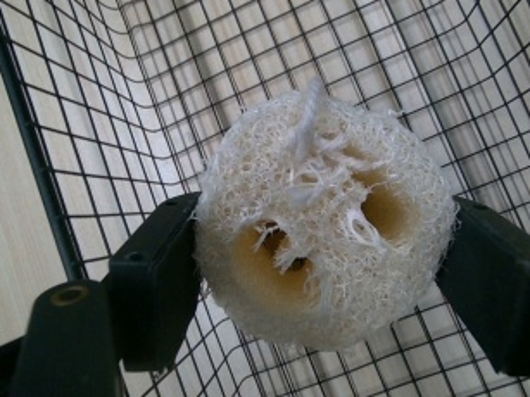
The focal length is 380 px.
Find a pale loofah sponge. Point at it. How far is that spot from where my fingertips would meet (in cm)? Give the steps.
Where the fingertips would meet: at (312, 211), depth ≈ 11.2 cm
Pale loofah sponge: at (327, 206), depth ≈ 7.9 cm
Forward = object depth - fingertip depth = 7.9 - 11.2 = -3.3 cm
Right of the fingertips ≈ 0.1 cm
Down from the fingertips ≈ -0.3 cm
Distance = √(forward² + right² + down²) = √((-3.3)² + 0.1² + (-0.3)²) = 3.3 cm
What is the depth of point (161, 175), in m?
0.18
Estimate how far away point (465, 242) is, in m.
0.08
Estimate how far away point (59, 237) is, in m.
0.09
